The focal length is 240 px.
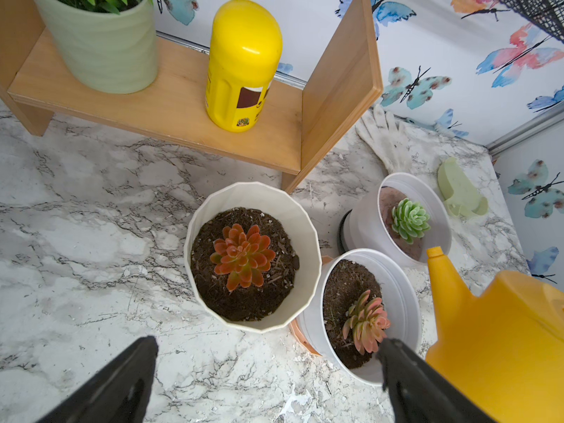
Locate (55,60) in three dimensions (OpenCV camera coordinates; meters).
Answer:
(-0.263, -0.164, 0.262)

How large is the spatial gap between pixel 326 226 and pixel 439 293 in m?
0.195

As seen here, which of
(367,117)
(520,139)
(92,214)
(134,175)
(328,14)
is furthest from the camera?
(520,139)

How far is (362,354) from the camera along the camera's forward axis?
27.4 cm

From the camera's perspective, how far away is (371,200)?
13.45 inches

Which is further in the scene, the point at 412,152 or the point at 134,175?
the point at 412,152

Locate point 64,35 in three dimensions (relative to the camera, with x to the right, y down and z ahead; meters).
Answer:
(-0.202, -0.153, 0.211)

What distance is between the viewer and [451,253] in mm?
523

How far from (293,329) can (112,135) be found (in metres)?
0.366

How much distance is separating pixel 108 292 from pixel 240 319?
0.550ft

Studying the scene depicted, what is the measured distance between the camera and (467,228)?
573 millimetres

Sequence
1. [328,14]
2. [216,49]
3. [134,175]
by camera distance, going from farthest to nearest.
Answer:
1. [328,14]
2. [134,175]
3. [216,49]

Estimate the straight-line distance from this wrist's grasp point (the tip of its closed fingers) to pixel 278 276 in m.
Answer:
0.178

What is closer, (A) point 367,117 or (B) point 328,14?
(B) point 328,14

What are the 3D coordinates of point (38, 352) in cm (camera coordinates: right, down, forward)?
(-25.5, 13.8, 23.0)

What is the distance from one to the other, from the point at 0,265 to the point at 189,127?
9.96 inches

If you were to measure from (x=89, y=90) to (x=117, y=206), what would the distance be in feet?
0.433

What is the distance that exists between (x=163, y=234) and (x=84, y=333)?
0.432ft

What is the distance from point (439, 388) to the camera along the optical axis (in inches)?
2.59

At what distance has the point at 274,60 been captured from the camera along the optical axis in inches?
9.59

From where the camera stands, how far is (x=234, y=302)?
24.7 cm

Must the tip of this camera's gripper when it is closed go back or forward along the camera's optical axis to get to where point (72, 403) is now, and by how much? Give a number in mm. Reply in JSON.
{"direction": "back", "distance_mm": 34}

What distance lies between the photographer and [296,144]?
359 millimetres

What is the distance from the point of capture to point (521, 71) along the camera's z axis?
56.1 cm

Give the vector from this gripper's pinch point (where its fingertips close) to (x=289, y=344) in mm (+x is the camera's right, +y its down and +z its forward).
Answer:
(16, 123, 238)

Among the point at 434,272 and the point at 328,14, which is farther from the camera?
the point at 328,14

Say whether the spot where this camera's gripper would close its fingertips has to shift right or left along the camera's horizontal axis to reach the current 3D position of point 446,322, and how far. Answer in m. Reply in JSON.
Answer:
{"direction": "right", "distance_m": 0.171}
